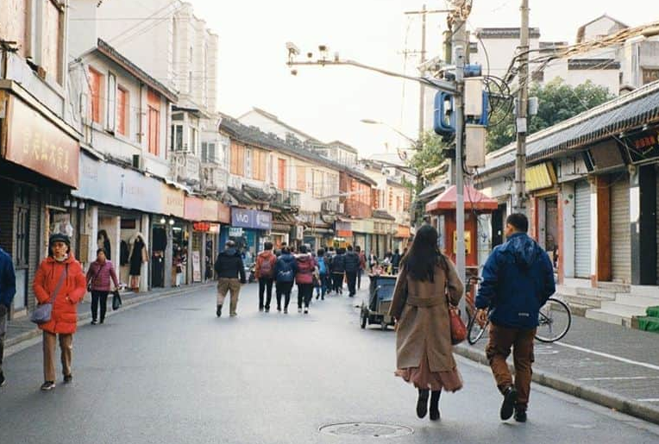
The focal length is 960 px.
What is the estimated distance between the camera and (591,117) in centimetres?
2508

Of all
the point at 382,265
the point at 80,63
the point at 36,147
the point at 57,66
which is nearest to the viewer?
the point at 36,147

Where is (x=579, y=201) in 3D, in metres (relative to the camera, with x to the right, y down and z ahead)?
(6.62, -0.55, 25.28)

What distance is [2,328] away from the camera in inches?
430

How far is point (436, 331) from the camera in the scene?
9.01 metres

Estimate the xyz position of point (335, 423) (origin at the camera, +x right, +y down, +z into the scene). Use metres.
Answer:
(0.06, 1.77, 8.45)

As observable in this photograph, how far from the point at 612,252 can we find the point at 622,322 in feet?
13.1

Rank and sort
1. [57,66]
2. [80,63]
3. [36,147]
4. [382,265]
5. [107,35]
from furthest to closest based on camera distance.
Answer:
[107,35] > [382,265] > [80,63] > [57,66] > [36,147]

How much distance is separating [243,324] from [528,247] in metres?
11.4

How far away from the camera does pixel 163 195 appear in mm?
36043

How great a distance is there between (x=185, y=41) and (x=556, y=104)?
55.8 ft

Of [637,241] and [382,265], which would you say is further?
[382,265]

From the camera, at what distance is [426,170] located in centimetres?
4570

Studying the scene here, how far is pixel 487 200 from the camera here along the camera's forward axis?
21.1 metres

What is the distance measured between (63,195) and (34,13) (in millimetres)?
6817

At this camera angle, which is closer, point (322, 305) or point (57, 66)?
point (57, 66)

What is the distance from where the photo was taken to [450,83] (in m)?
19.5

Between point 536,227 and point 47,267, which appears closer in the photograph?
point 47,267

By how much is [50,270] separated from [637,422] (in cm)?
655

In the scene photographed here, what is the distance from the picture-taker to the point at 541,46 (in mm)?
58941

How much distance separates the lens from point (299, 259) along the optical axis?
81.0 ft

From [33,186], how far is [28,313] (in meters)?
2.85

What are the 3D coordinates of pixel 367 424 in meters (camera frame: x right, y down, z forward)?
(0.34, 1.78, 8.47)
